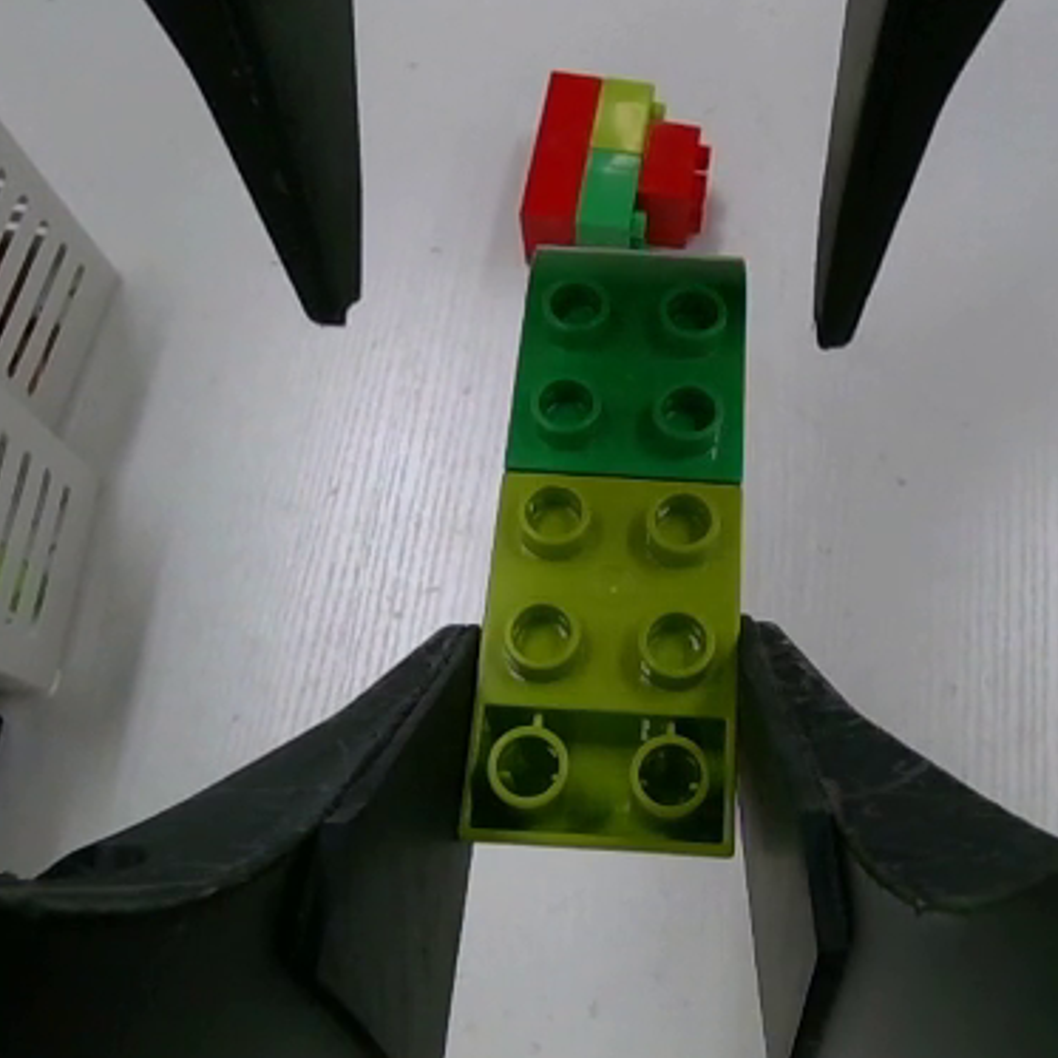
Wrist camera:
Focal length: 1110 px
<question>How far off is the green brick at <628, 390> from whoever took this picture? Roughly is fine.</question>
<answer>Approximately 15cm.</answer>
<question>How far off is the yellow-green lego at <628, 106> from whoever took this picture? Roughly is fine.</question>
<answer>Approximately 40cm.</answer>
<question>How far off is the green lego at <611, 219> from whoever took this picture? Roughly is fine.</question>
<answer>Approximately 38cm.</answer>
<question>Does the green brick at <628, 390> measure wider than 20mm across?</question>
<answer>Yes.</answer>
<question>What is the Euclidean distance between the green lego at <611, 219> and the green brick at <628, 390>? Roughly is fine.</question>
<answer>Approximately 25cm.</answer>
